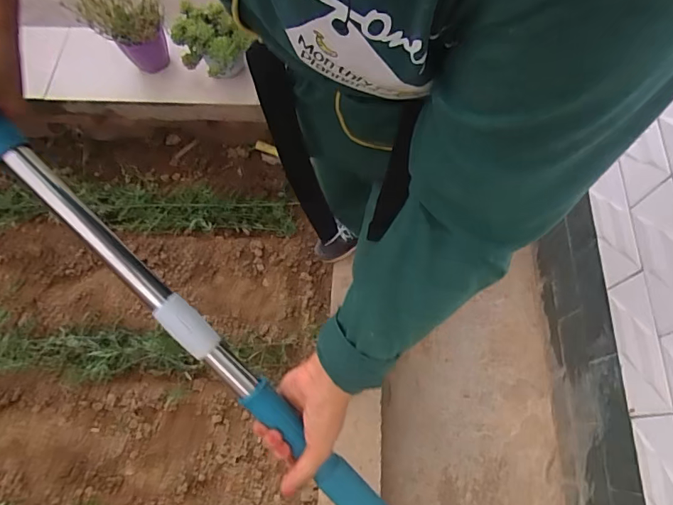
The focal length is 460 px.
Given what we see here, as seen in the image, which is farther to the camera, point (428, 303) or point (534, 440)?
point (534, 440)

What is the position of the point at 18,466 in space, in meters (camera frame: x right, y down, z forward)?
(-0.822, 0.552, 1.202)

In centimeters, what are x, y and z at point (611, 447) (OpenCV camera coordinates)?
(56.9, 40.4, 94.1)

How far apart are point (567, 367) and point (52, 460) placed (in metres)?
1.34

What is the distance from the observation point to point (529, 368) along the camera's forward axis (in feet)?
4.22

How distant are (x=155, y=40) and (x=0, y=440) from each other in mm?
1125

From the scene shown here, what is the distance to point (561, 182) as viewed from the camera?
252 millimetres

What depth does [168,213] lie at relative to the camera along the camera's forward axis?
145.5 centimetres

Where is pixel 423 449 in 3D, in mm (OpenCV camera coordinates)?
(228, 519, 1205)

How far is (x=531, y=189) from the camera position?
258mm

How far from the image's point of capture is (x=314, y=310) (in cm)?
132.4

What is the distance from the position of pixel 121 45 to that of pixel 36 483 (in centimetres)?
113.7

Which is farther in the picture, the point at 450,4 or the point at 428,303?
the point at 428,303

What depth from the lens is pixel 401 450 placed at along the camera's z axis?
1.23 meters

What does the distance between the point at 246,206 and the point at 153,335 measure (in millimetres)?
473

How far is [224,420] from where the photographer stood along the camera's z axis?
1219mm

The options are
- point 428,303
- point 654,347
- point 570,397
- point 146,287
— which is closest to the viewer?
point 428,303

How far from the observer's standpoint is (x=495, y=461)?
1191mm

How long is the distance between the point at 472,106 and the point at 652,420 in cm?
87.4

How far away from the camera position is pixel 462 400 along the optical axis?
49.29 inches

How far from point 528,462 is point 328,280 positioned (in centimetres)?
71.7

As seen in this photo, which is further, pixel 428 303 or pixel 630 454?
pixel 630 454

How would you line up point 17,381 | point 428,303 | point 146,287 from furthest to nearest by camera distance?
point 17,381, point 146,287, point 428,303
